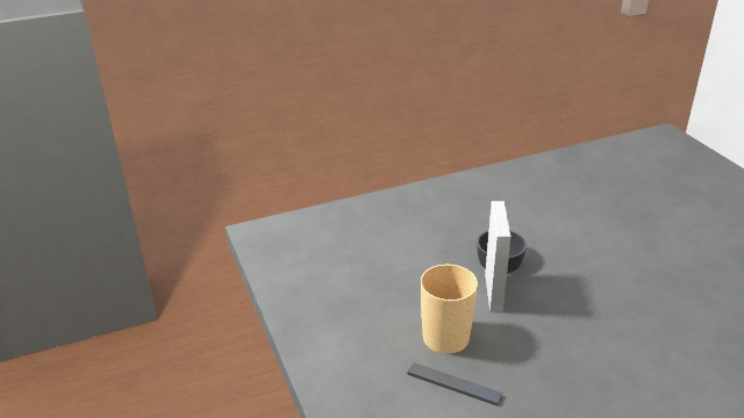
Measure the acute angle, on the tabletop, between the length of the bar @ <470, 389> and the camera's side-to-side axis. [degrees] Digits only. 27
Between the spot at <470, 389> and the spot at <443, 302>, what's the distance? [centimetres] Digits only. 8.6
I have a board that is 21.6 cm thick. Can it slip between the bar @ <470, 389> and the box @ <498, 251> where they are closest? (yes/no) No
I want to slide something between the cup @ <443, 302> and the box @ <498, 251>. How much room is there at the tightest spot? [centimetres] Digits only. 3.5
